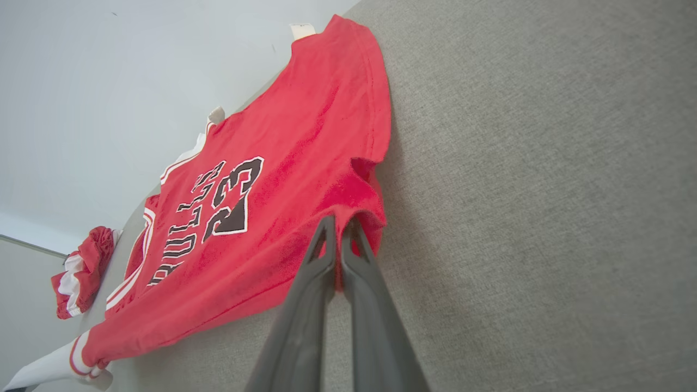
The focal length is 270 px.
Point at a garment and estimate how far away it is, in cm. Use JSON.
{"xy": [76, 283], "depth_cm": 46.4}
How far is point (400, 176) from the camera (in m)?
0.171
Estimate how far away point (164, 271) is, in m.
0.304
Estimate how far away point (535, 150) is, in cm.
13.2
